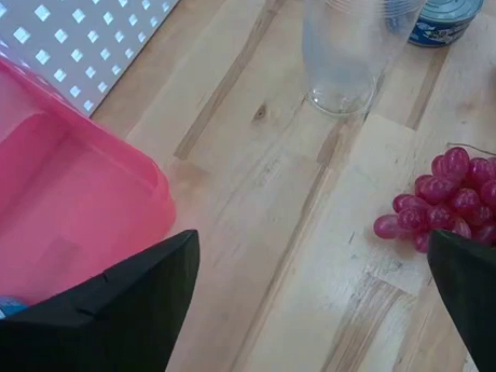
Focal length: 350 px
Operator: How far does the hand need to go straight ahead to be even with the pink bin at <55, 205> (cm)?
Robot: 15 centimetres
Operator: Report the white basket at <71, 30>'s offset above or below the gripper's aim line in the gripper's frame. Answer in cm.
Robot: 7 centimetres up
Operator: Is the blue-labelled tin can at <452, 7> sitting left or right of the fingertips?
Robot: right
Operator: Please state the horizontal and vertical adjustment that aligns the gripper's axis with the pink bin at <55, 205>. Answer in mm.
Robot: 192 millimetres to the left, 56 millimetres down
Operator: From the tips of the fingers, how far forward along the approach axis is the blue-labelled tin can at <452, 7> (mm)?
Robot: 242 millimetres
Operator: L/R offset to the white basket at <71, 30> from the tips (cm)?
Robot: 16 centimetres to the left
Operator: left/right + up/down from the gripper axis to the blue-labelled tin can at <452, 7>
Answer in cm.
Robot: 14 centimetres to the right, 10 centimetres up
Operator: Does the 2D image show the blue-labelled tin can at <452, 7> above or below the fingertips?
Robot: above
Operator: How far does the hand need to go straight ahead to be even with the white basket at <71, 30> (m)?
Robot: 0.17 metres
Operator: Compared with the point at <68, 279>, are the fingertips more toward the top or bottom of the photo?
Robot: top
